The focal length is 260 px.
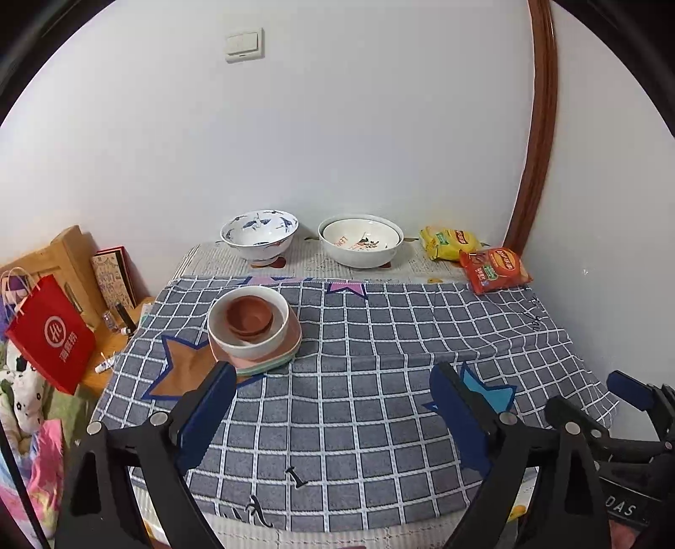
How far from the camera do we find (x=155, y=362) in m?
0.303

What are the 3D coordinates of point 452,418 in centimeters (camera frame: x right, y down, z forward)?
(4.6, 4.8, 8.4)

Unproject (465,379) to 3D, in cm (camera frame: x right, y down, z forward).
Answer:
(19.0, 12.2, 32.2)

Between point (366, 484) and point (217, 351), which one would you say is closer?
point (366, 484)

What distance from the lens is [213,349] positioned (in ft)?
1.023

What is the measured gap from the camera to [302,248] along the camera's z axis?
57.8 cm

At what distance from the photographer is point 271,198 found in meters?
0.553

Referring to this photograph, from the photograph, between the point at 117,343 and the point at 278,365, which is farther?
the point at 117,343

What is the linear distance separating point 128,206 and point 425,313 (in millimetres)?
754

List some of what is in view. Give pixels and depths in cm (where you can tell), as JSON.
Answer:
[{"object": "plain white wall", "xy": [380, 127], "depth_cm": 46.7}, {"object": "cream light switch", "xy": [245, 44]}, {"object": "red paper bag", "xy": [51, 334]}, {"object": "wooden crate", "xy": [63, 258]}]

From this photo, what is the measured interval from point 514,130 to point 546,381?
0.580m

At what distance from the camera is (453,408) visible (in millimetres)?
84

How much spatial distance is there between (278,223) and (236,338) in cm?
32.4

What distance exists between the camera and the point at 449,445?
0.247 metres

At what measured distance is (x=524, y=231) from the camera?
22.96 inches

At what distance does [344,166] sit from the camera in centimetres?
52.2

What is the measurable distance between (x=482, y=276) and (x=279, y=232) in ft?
1.441

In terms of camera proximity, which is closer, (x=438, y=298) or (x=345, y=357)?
(x=345, y=357)
